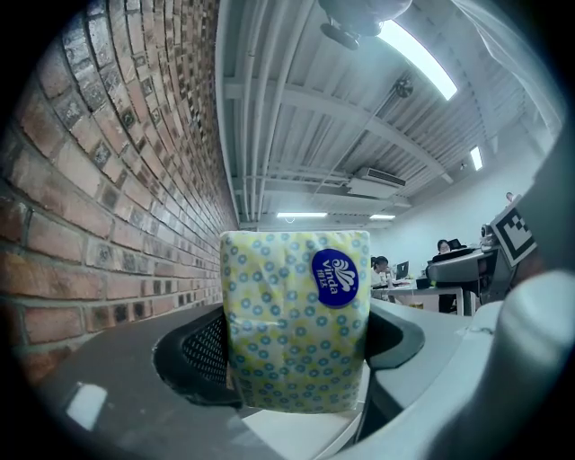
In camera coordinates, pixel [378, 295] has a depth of 143.5 centimeters.
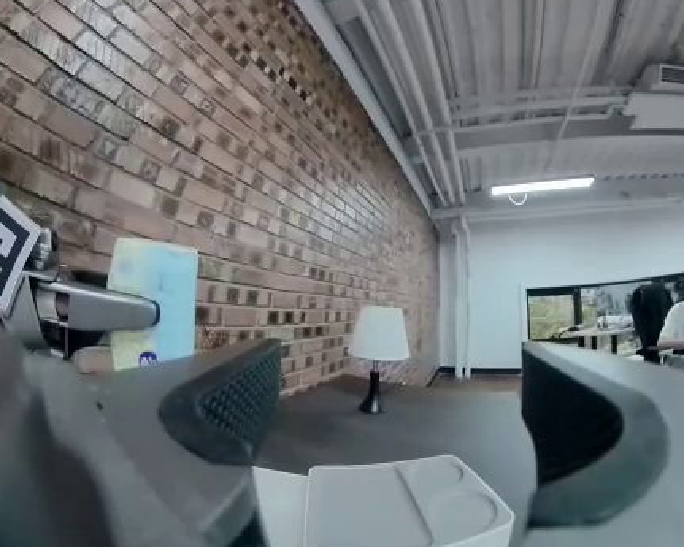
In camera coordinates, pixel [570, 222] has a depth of 255.4 centimeters.
